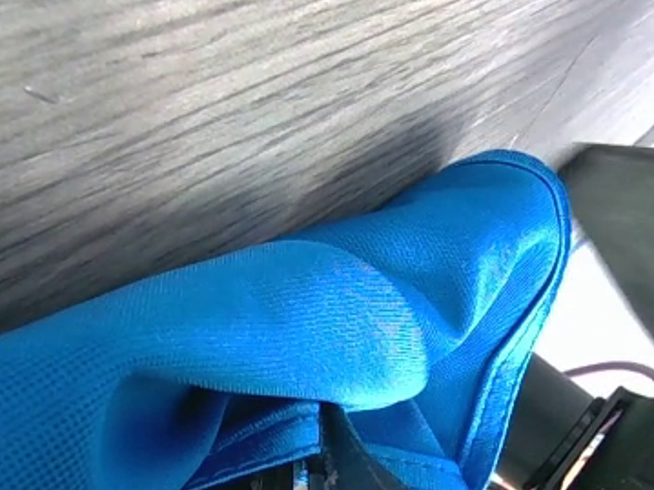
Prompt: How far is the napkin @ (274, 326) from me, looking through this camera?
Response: The camera is 8.2cm from the napkin @ (274, 326).

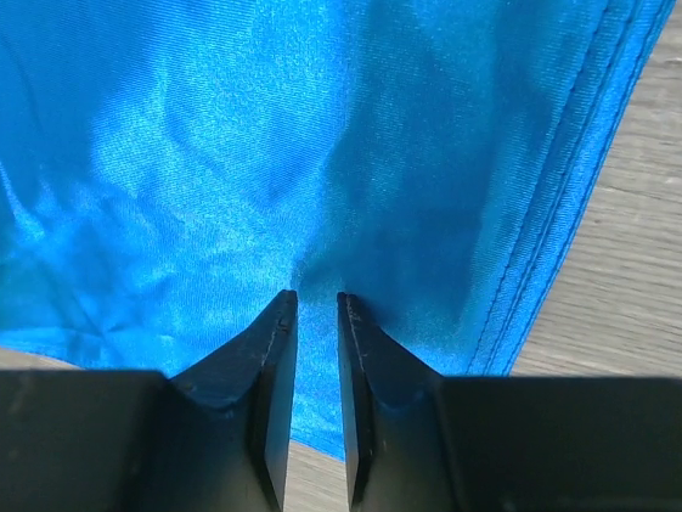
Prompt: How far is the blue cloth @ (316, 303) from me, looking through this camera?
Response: The camera is 15.6cm from the blue cloth @ (316, 303).

